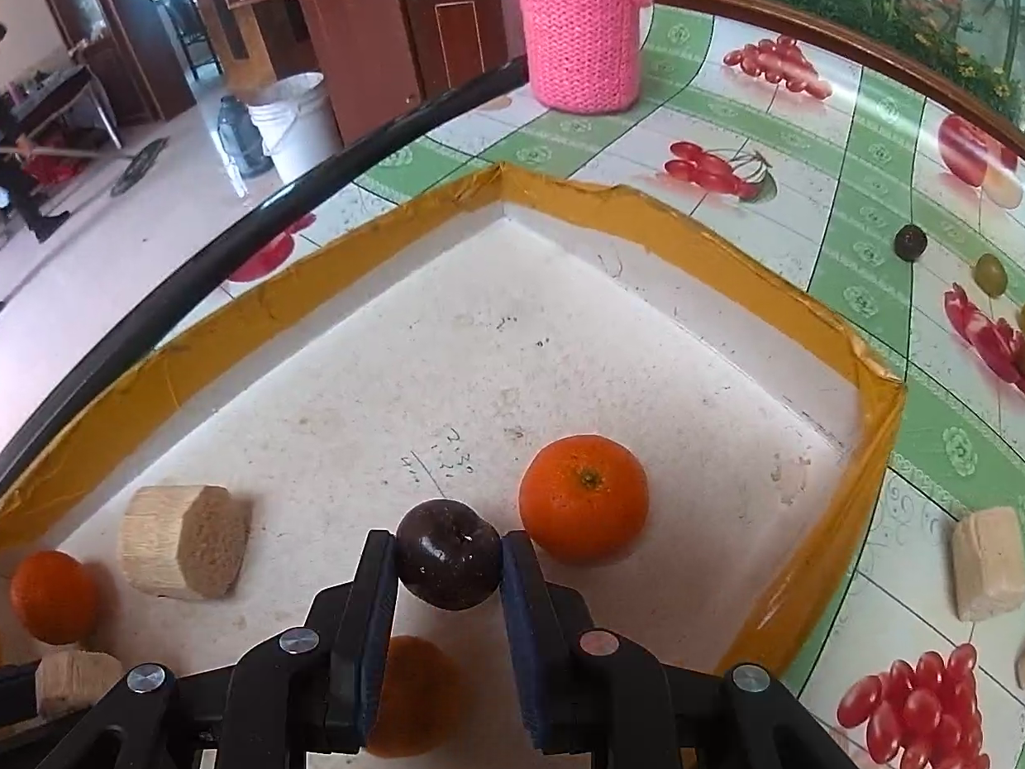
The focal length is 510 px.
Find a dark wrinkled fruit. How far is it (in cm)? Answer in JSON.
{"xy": [447, 550], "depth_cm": 11.5}
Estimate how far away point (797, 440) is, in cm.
14.4
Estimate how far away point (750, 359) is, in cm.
15.3
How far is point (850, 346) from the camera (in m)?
0.114
